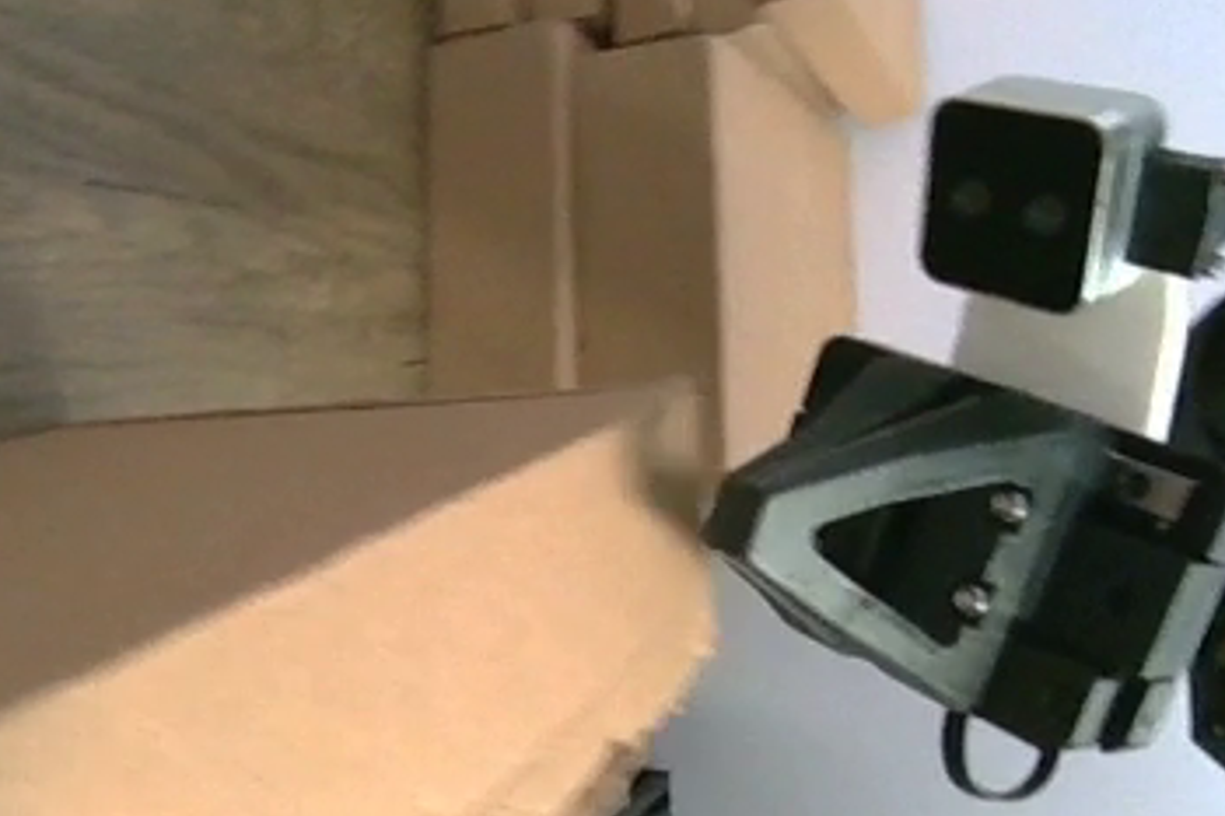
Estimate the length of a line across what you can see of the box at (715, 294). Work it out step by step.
True span ≈ 16.5 cm
Edge pixels: (715, 40), (715, 464)
Span in pixels = 464 − 40 = 424 px
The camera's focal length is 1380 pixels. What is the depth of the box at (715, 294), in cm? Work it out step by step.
Depth = focal length × true span / span in pixels = 1380 × 16.5 / 424 = 53.7 cm
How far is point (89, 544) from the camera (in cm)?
20.2
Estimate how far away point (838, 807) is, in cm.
80.6
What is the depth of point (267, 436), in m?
0.309
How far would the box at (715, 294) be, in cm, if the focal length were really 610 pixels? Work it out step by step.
Depth = focal length × true span / span in pixels = 610 × 16.5 / 424 = 23.7 cm
